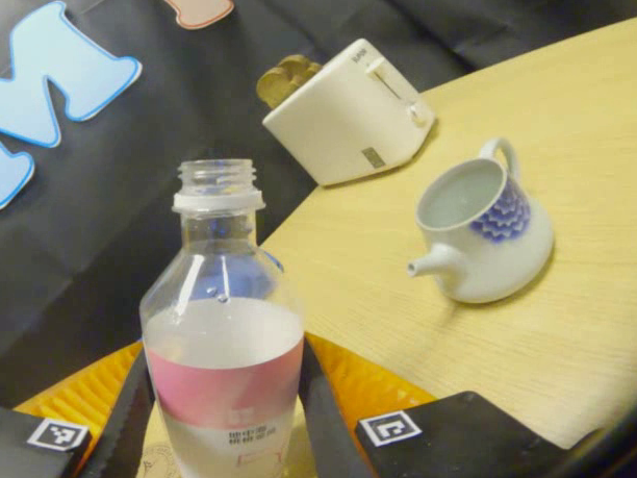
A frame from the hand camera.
Question: Compare the depth of the point at (101,25) and the point at (417,50); which is closer to the camera?
A: the point at (101,25) B: the point at (417,50)
Answer: A

Question: Compare the depth of the point at (202,235) and the point at (50,14); which is closer to the camera?
A: the point at (50,14) B: the point at (202,235)
Answer: B

Question: Compare the depth of the point at (86,145) and the point at (480,227); which is closer to the camera?
A: the point at (480,227) B: the point at (86,145)
Answer: A

Question: How far is the point at (417,50) located from the point at (50,14)?
A: 121.0 cm B: 74.0 cm C: 197.9 cm
Answer: B

Question: How far off is the point at (384,230) from whoever took this picture?
A: 66.1 cm B: 36.7 cm
Answer: B

